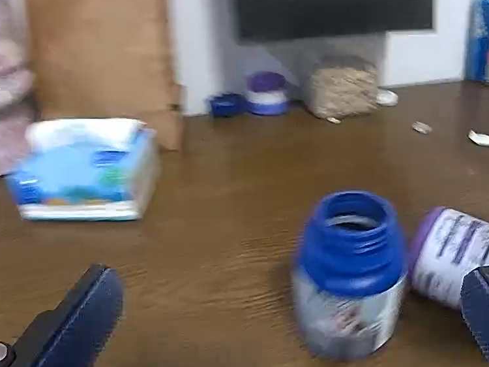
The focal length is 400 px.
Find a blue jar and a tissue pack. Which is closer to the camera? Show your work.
Blue jar: pixel (349, 270), depth: about 19.3 cm
Tissue pack: pixel (85, 167), depth: about 34.3 cm
Comparison: 19.3 < 34.3
Answer: blue jar
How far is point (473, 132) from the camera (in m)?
0.500
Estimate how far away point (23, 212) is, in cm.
37.1
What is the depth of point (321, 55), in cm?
52.9
